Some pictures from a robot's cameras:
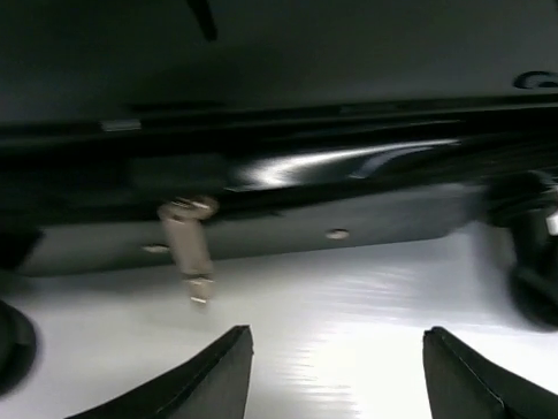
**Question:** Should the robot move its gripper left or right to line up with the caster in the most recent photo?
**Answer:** left

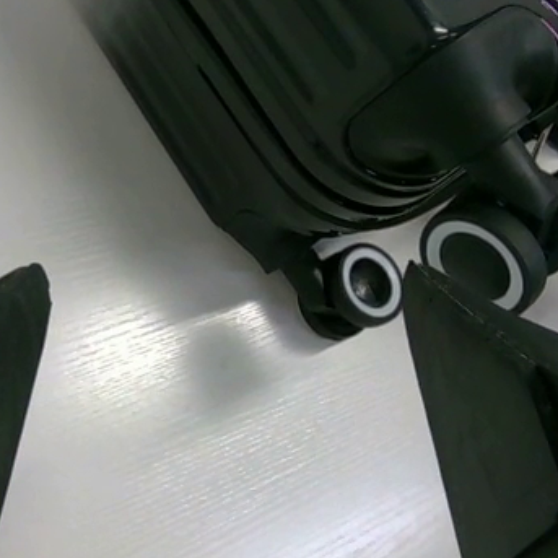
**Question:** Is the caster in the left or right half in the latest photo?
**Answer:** right

